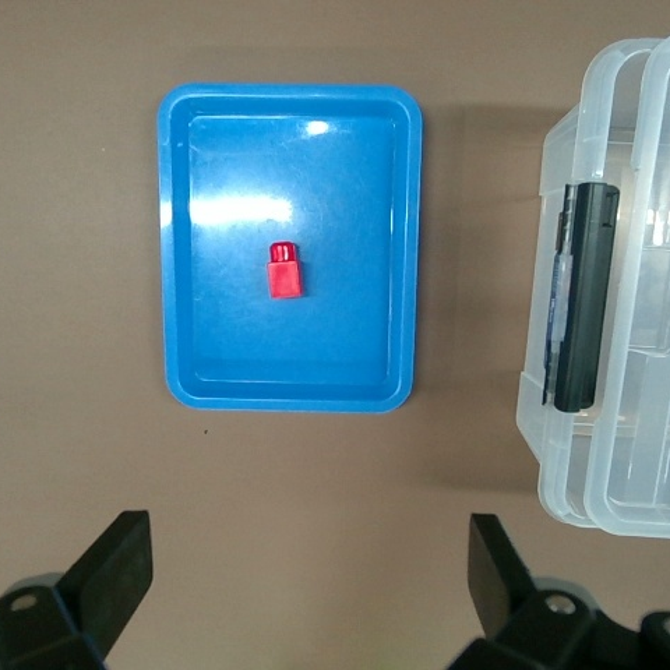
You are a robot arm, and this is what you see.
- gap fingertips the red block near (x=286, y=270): 42 centimeters
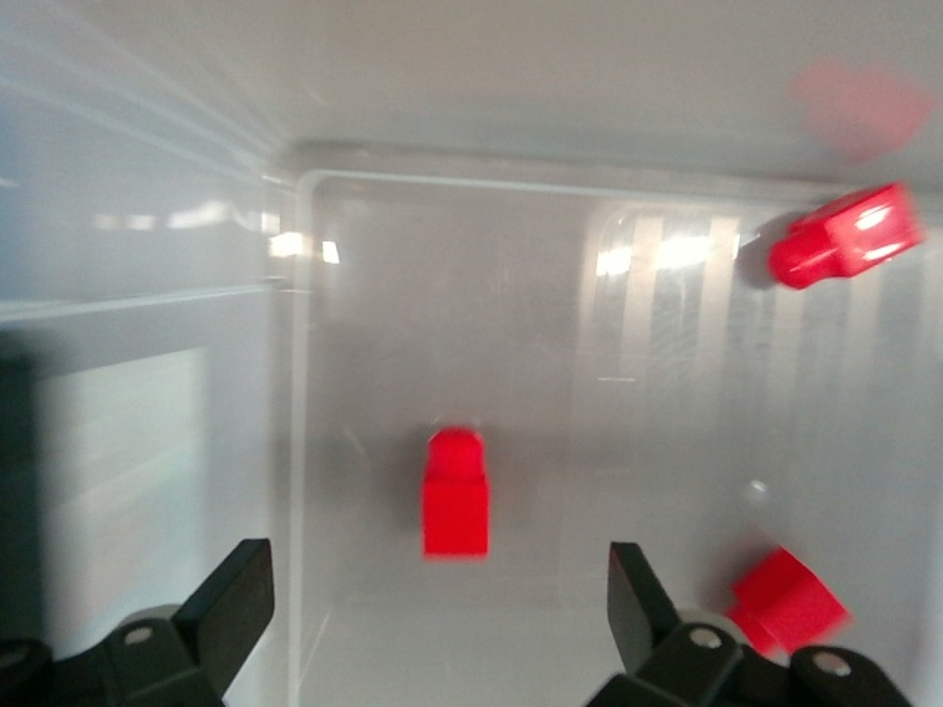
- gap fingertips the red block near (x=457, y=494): 10 centimeters
